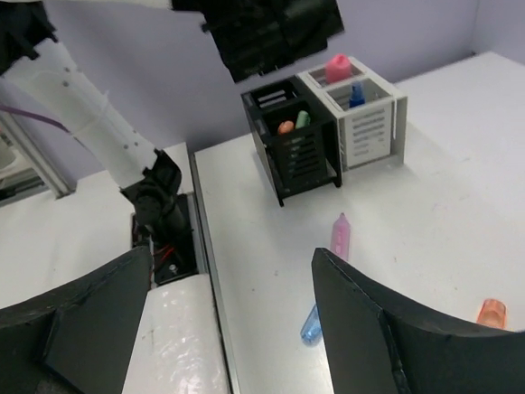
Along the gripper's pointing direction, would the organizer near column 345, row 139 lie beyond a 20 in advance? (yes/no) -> No
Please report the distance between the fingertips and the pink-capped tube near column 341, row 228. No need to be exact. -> Roughly 40 cm
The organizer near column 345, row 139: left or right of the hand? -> Right
